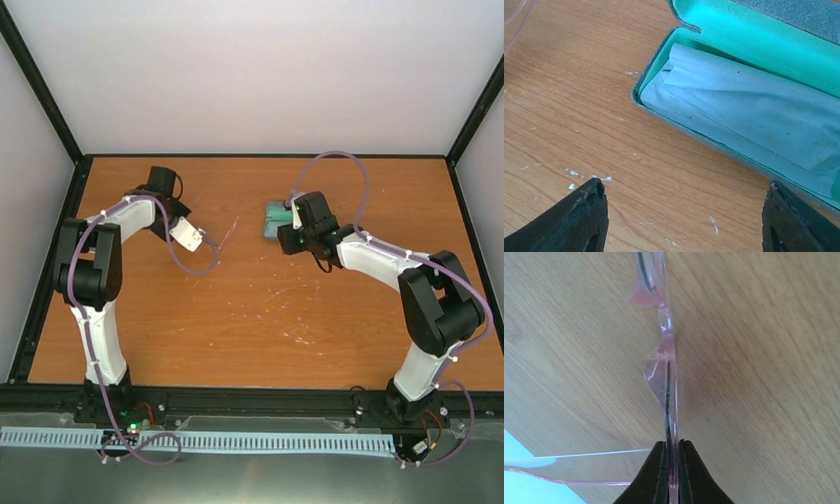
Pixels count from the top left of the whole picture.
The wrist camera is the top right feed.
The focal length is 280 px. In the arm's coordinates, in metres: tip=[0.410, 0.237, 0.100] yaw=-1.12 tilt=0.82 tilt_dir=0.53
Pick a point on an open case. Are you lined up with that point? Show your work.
Open case: pixel (773, 5)
Going straight down, the gripper lands at: (697, 191)
Gap right in the picture ≈ 0.040 m
Gap up in the picture ≈ 0.077 m
Picture right, in the arm's axes = (cos(yaw), sin(yaw)) = (cos(-1.12), sin(-1.12)) = (0.436, -0.900)
Picture up, in the arm's axes = (-sin(yaw), cos(yaw)) = (0.900, 0.436)
Move = gap right * picture right + gap up * picture up = 0.040 * (0.436, -0.900) + 0.077 * (0.900, 0.436) = (0.087, -0.002) m
Target = tip + move = (0.410, 0.237) + (0.087, -0.002) = (0.497, 0.235) m
Distance to move = sqrt(0.087^2 + (-0.002)^2) = 0.087 m
Lined up (within 0.02 m)? 0.087 >= 0.02, so no
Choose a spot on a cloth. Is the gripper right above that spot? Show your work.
Cloth: pixel (759, 111)
Going straight down, the gripper lands at: (697, 191)
Gap right in the picture ≈ 0.042 m
Gap up in the picture ≈ 0.051 m
Picture right, in the arm's axes = (cos(yaw), sin(yaw)) = (cos(-1.12), sin(-1.12)) = (0.436, -0.900)
Picture up, in the arm's axes = (-sin(yaw), cos(yaw)) = (0.900, 0.436)
Move = gap right * picture right + gap up * picture up = 0.042 * (0.436, -0.900) + 0.051 * (0.900, 0.436) = (0.064, -0.016) m
Target = tip + move = (0.410, 0.237) + (0.064, -0.016) = (0.474, 0.221) m
Distance to move = sqrt(0.064^2 + (-0.016)^2) = 0.066 m
Lined up (within 0.02 m)? 0.066 >= 0.02, so no
